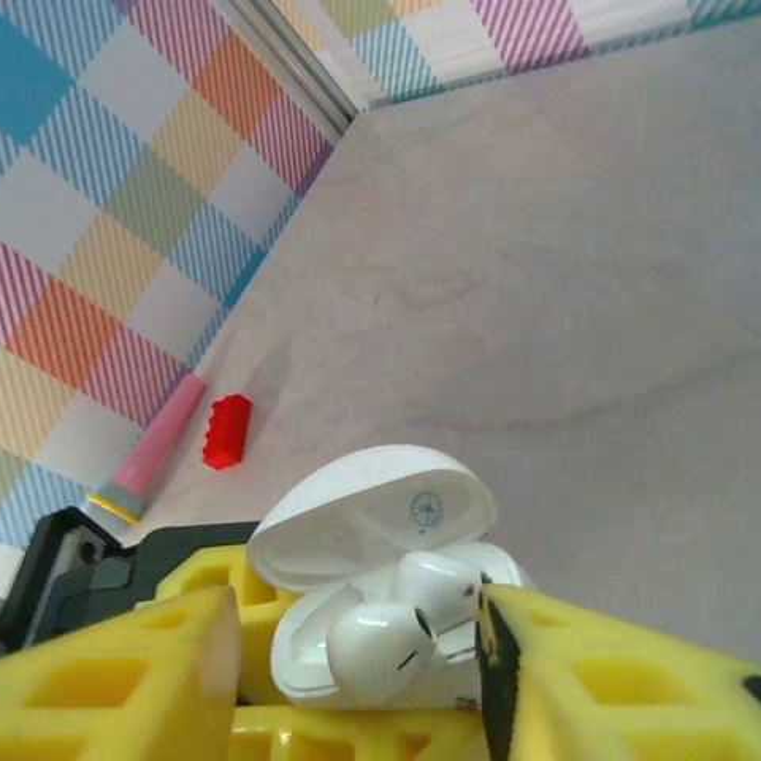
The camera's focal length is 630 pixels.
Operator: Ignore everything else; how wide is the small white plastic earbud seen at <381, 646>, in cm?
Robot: 1.7 centimetres
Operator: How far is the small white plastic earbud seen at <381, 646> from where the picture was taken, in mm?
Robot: 95 millimetres
